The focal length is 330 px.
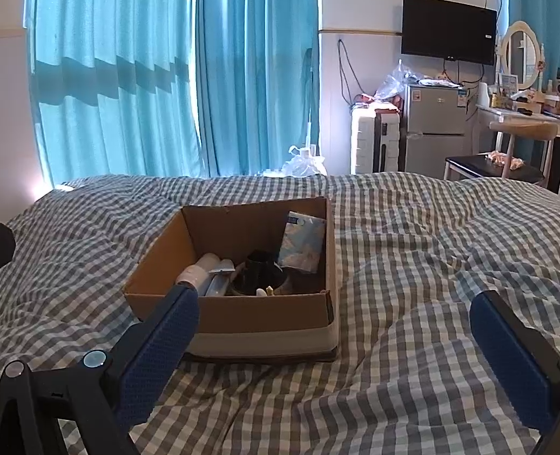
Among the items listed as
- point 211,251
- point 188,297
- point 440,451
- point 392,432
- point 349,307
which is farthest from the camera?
point 211,251

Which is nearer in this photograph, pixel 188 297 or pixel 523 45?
pixel 188 297

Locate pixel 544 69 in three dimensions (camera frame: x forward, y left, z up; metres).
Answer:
(1.770, -2.026, 1.213)

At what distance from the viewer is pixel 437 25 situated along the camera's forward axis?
5.918 ft

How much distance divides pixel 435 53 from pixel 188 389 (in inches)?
94.89

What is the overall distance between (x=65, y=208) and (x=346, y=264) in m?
0.577

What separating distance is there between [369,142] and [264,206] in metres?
1.640

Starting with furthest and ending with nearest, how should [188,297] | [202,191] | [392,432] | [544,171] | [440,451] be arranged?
[544,171]
[202,191]
[392,432]
[440,451]
[188,297]

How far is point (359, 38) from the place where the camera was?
2019mm

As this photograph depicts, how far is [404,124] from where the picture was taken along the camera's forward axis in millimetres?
1901

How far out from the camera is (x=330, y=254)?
0.341 meters

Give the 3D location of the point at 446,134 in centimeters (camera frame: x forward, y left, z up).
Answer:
(188.6, -105.8, 59.0)

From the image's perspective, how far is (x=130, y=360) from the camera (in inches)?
2.90

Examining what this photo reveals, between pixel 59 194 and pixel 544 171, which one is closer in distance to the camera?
pixel 59 194

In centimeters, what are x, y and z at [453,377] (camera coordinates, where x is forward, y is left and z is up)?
(23.9, -14.3, -13.4)

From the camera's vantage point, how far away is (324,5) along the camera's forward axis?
195.5cm

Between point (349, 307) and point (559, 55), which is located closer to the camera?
point (349, 307)

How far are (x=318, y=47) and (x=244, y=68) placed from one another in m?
0.569

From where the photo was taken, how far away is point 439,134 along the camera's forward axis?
1.883 meters

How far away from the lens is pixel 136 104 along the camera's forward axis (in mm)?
1552

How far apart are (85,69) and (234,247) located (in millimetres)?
1190

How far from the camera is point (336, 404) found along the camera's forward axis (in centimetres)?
27.6

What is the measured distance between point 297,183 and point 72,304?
1.803 ft
